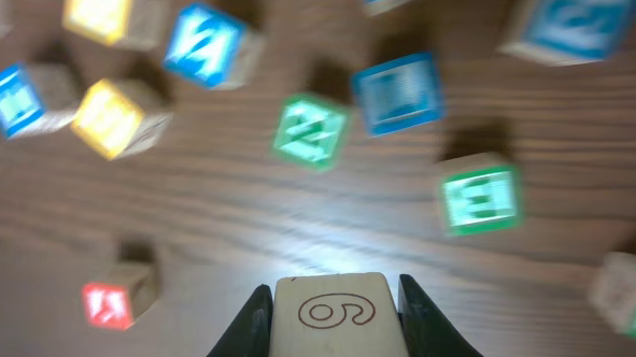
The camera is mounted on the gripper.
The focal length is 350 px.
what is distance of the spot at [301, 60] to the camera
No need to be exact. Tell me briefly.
19 centimetres or so.
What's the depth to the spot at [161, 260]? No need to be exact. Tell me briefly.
Somewhere near 24 centimetres.
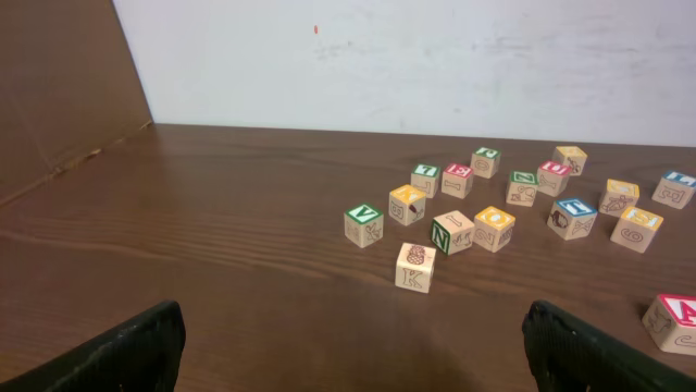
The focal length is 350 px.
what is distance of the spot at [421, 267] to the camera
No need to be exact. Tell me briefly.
30 centimetres or so.
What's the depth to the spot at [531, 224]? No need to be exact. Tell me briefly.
Somewhere near 39 centimetres.
